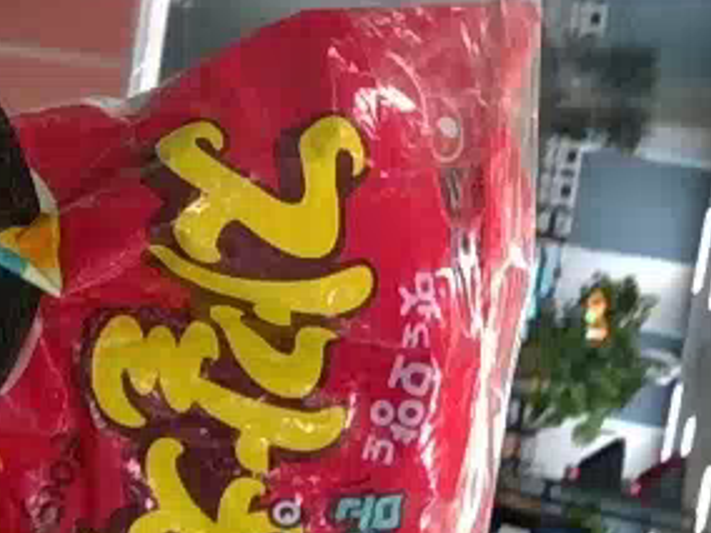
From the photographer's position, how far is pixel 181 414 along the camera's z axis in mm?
190

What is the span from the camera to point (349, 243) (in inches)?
7.55

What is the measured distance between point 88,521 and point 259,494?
0.109ft

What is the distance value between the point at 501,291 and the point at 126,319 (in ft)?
0.280

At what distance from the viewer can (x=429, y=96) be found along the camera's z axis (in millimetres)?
207

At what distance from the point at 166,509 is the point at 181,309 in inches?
1.61

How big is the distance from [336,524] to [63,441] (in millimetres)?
57

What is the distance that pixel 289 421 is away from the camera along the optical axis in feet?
0.637

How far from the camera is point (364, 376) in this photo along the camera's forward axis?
19.6cm

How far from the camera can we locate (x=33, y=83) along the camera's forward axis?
285 millimetres

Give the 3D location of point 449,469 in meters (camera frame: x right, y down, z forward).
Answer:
(0.020, 0.043, 0.212)

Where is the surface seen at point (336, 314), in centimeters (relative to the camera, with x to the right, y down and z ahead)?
(-0.4, 0.9, 19.3)

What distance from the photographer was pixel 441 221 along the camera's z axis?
20.2 cm

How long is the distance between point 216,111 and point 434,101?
46 mm

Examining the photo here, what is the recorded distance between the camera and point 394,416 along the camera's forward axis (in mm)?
199

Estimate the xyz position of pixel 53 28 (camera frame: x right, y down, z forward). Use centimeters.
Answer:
(-8.6, -6.9, 28.2)

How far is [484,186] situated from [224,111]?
0.058m

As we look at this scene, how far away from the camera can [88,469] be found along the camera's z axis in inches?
7.54
